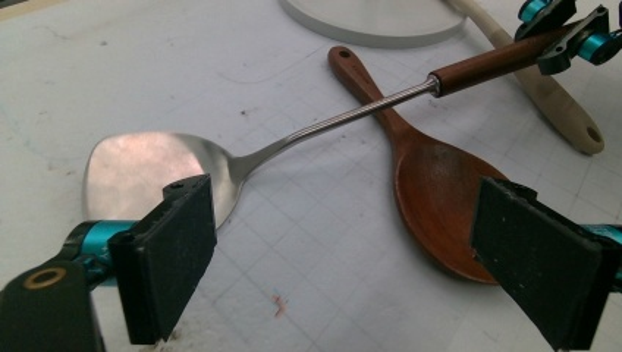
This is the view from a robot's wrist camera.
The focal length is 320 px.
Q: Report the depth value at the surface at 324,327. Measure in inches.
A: 5.9 inches
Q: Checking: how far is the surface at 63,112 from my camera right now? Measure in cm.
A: 22.5 centimetres
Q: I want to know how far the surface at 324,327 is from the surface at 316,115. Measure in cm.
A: 14.5 centimetres
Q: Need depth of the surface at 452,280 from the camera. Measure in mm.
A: 167 millimetres
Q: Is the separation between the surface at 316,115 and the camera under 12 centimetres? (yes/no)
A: no
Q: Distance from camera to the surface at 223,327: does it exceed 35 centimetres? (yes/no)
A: no
